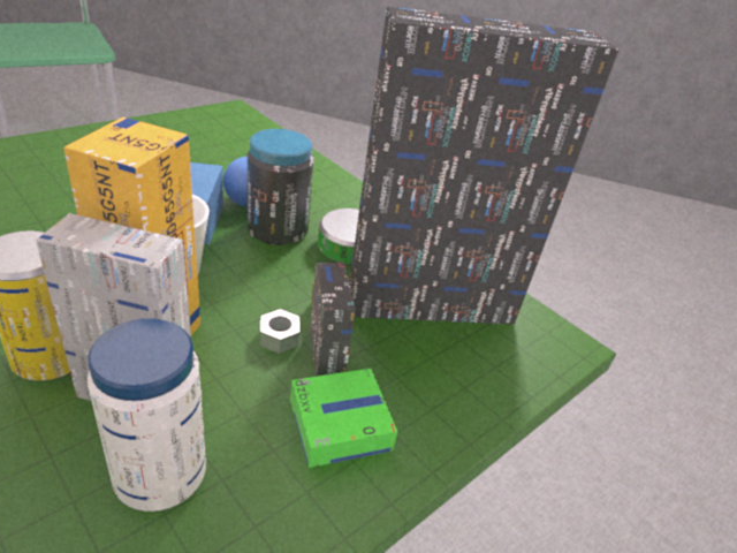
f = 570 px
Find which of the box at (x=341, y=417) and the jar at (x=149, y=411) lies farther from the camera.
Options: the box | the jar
the box

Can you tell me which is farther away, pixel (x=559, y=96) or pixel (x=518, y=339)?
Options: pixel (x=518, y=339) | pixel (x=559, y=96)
pixel (x=518, y=339)

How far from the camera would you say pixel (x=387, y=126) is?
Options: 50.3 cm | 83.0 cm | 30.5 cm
50.3 cm

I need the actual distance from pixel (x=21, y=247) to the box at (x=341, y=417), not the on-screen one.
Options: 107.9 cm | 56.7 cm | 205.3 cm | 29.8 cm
29.8 cm

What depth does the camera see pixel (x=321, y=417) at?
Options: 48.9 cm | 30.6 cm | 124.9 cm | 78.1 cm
48.9 cm

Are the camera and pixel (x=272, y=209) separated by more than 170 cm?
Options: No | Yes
No

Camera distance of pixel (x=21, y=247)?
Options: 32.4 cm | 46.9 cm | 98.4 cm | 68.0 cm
46.9 cm

